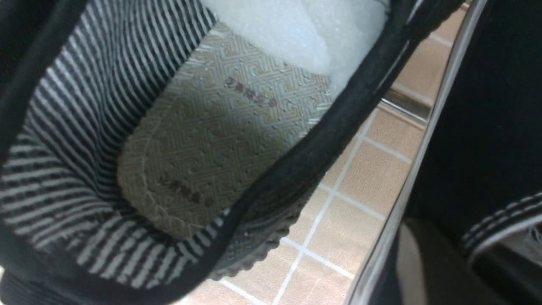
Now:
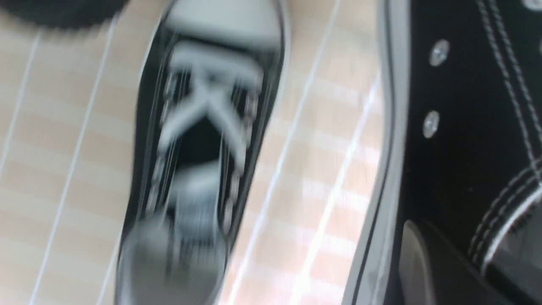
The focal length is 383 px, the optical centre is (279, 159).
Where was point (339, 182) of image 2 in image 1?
out of view
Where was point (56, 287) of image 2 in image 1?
out of view
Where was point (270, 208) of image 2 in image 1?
out of view
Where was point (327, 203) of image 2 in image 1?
out of view
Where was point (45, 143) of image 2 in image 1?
out of view
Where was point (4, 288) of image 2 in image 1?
out of view
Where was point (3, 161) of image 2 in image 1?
out of view
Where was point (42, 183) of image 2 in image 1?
out of view
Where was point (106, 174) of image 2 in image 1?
out of view
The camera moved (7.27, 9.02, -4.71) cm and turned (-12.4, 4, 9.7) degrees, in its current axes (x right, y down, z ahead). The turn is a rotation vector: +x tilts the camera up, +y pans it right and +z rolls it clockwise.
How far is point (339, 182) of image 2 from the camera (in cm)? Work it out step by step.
In image 1: out of view, so can't triangulate
Depth: about 29.6 cm
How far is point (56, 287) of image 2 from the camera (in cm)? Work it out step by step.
In image 1: out of view, so can't triangulate
Depth: about 29.9 cm
